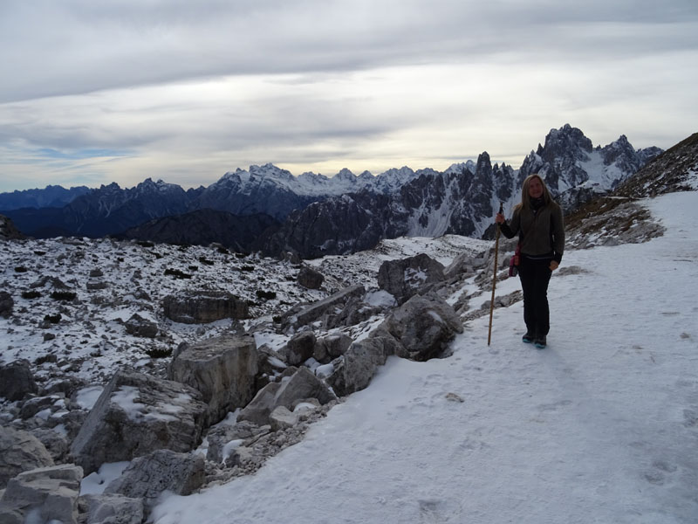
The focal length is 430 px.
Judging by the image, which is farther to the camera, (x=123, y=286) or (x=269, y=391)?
(x=123, y=286)

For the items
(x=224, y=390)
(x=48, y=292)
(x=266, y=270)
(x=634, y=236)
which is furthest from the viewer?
(x=266, y=270)

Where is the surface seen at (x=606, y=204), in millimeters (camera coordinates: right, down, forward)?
(19691, -4365, 32531)

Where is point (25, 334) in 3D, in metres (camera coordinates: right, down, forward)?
(-15.25, 3.40, 20.09)

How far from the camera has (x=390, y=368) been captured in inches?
323

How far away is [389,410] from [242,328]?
18861 millimetres

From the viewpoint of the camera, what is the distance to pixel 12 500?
196 inches

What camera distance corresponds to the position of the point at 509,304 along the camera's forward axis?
39.7 feet

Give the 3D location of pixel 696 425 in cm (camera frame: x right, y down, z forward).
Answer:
(436, 205, 534)

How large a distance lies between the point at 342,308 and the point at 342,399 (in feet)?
59.1

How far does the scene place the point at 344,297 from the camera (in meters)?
27.0

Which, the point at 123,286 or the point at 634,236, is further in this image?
the point at 123,286

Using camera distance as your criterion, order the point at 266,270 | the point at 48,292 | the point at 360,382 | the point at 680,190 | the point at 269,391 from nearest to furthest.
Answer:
the point at 360,382 < the point at 269,391 < the point at 48,292 < the point at 680,190 < the point at 266,270

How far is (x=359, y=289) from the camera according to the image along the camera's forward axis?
1142 inches

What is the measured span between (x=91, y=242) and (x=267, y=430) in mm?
38975

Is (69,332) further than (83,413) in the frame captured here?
Yes

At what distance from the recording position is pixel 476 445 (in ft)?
17.8

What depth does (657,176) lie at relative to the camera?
39781mm

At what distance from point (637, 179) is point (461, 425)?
170 feet

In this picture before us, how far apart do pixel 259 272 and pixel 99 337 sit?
19.3 meters

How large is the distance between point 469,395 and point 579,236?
2013cm

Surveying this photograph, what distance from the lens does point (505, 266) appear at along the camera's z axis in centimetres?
1956

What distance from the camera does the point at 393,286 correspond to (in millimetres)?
29578
